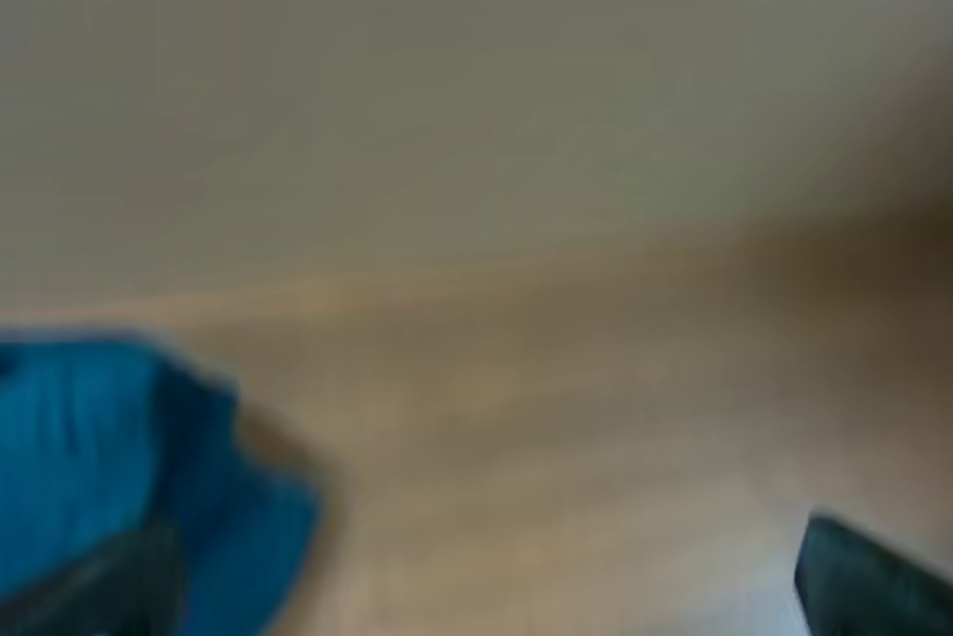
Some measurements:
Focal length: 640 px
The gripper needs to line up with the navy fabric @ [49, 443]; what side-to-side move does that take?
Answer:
Left: 228 mm.
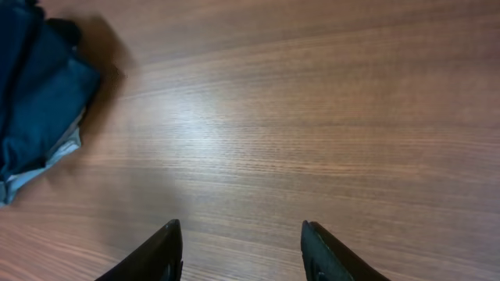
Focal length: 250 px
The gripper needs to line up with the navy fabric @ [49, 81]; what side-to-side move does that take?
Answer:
Left: 280 mm.
